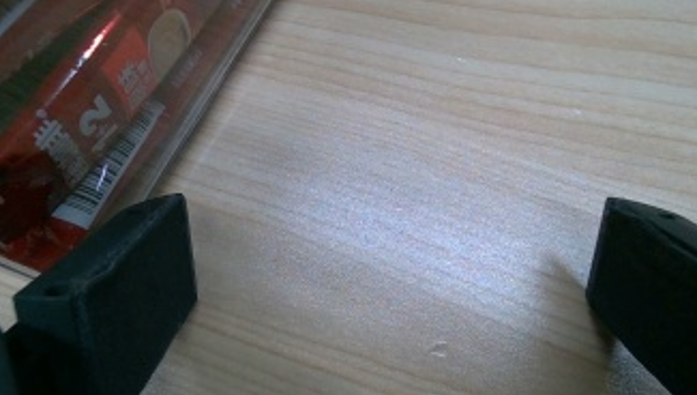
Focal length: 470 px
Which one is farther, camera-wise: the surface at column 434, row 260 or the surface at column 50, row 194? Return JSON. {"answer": "surface at column 434, row 260"}
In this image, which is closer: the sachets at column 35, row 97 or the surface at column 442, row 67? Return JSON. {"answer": "sachets at column 35, row 97"}
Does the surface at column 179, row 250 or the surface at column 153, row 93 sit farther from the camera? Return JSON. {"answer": "surface at column 153, row 93"}
